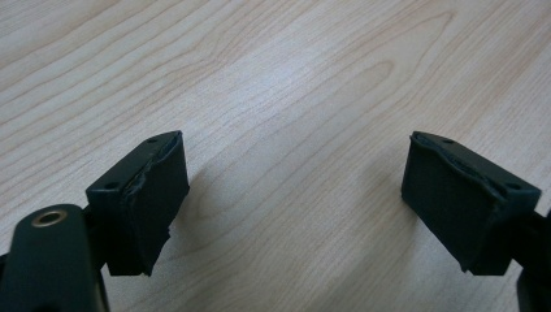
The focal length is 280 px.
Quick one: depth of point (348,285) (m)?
0.089 m
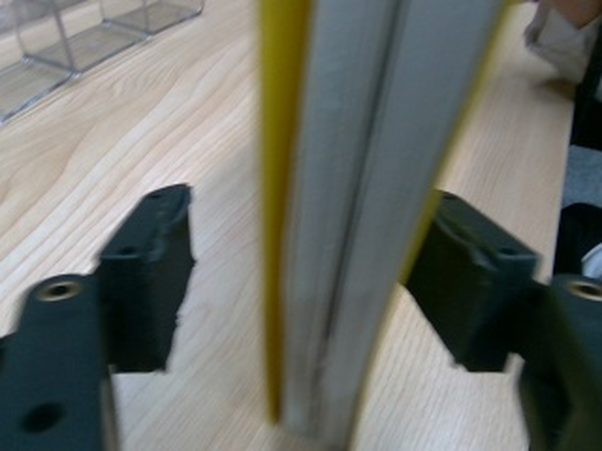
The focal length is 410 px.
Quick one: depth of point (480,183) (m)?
0.247 m
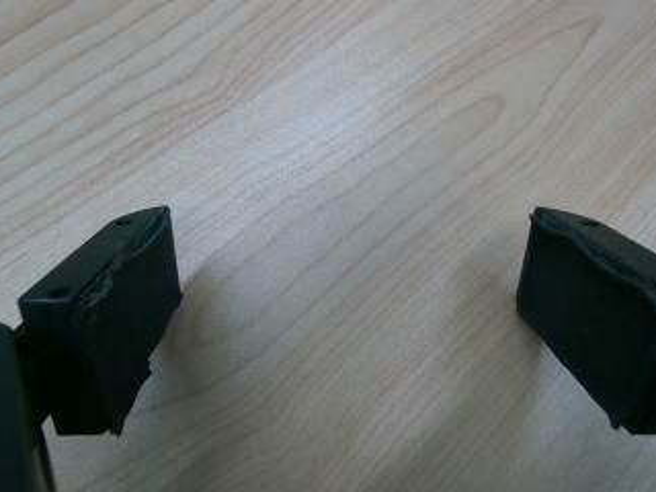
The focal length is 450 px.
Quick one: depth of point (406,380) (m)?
0.095 m
